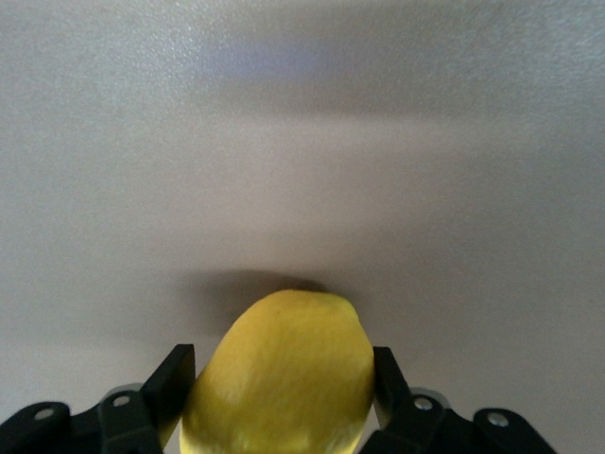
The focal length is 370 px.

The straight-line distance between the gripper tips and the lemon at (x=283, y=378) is 5.3 centimetres.
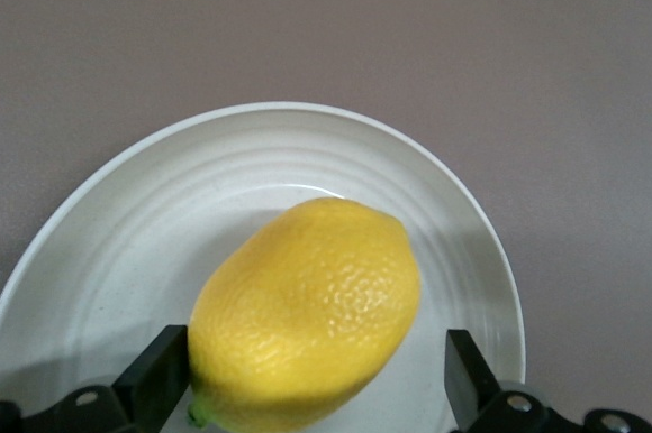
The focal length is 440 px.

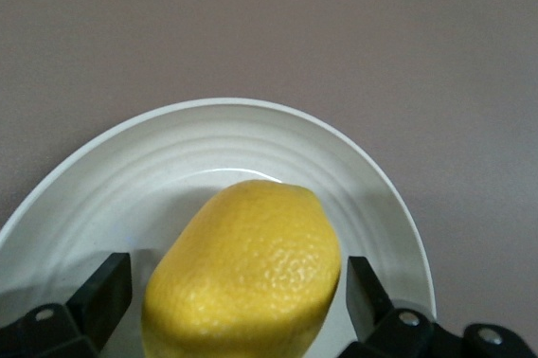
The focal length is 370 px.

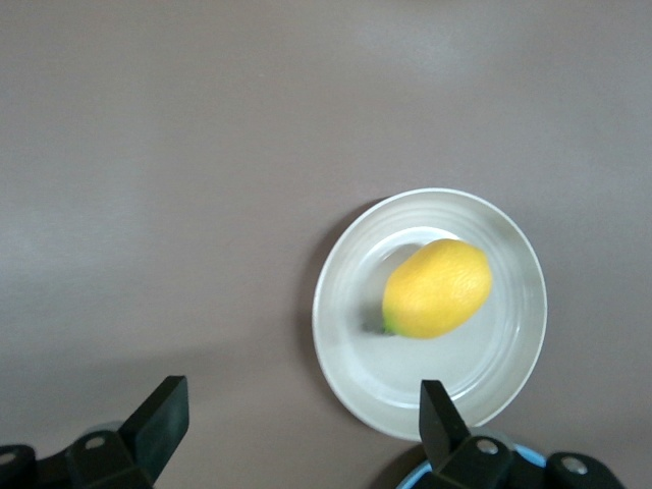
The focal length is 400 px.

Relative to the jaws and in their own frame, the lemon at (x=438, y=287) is 8.4 centimetres right, 2.7 centimetres up and 10.5 centimetres forward.
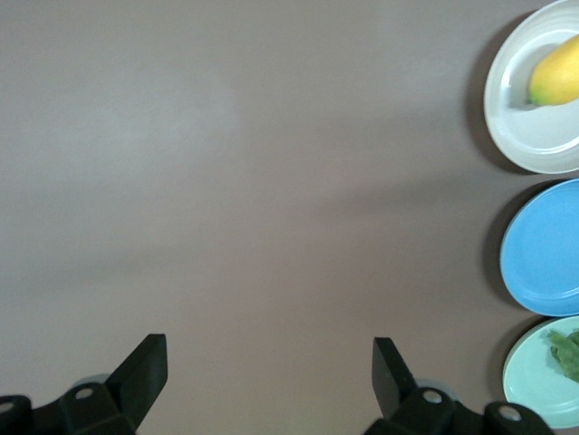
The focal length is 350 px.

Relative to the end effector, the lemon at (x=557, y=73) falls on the right.
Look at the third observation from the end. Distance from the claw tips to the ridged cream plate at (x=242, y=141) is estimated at 6.0 centimetres.
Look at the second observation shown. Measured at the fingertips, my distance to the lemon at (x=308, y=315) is 5.2 centimetres.
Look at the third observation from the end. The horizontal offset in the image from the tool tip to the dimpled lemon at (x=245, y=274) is 0.5 centimetres right.
